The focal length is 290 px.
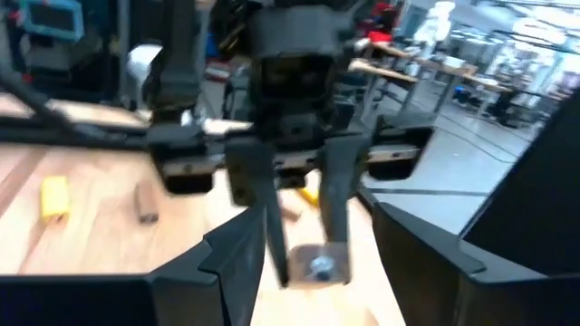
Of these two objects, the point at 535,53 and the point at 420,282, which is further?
the point at 535,53

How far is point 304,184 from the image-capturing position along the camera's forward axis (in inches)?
8.57

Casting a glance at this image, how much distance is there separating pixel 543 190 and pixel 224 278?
1.469 m

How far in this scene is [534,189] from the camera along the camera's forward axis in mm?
1169

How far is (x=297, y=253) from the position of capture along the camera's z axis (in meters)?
0.120

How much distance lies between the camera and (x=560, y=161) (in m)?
1.085

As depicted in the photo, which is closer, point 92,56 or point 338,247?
point 338,247

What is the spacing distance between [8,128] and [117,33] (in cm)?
206.6

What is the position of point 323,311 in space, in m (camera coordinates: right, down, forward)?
(0.039, 0.174, 0.347)

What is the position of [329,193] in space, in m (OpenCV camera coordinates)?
(0.021, 0.016, 0.163)

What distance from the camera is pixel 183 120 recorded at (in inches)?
20.90

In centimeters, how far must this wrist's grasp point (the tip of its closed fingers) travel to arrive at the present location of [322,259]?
2.2

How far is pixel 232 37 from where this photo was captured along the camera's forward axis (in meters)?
0.262

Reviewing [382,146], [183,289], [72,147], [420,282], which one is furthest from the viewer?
[72,147]

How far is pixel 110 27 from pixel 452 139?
4334mm

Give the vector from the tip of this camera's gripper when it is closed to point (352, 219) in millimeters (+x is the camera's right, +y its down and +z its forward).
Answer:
(97, 80, 414)

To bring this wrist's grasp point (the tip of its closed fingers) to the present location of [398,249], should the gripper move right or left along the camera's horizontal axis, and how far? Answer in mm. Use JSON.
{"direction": "right", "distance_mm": 20}

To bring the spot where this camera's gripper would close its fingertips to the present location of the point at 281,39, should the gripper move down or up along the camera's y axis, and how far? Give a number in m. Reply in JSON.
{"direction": "up", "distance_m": 0.085}

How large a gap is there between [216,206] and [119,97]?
2.419 metres

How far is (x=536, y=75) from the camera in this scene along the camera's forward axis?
4.555m

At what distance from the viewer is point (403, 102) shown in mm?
3509

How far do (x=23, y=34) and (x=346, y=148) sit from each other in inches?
104.02

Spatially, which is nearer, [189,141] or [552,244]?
[189,141]

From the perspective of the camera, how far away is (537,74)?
454.0 centimetres

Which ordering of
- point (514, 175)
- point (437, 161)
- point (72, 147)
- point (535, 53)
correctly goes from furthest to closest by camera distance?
point (535, 53) → point (437, 161) → point (514, 175) → point (72, 147)

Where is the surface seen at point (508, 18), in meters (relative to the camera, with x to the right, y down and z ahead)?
(3.424, -2.305, 4.564)

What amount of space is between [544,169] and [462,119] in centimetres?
446.1
